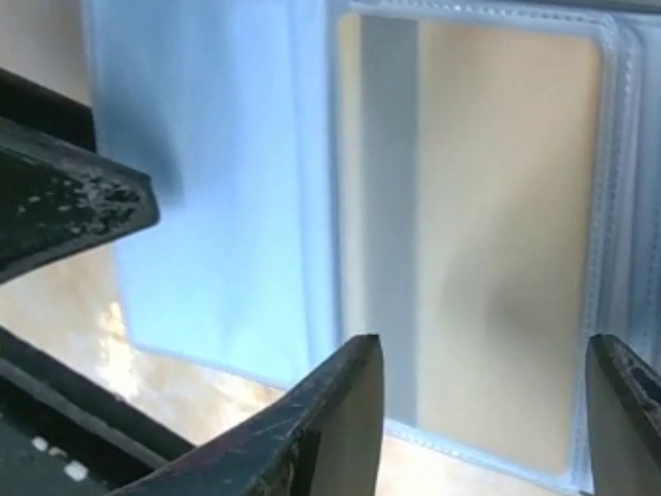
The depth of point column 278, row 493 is 0.08 m.
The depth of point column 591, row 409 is 0.13 m.
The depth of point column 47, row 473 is 0.32 m.
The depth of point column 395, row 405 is 0.18 m.
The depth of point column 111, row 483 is 0.29 m.
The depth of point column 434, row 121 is 0.16 m.
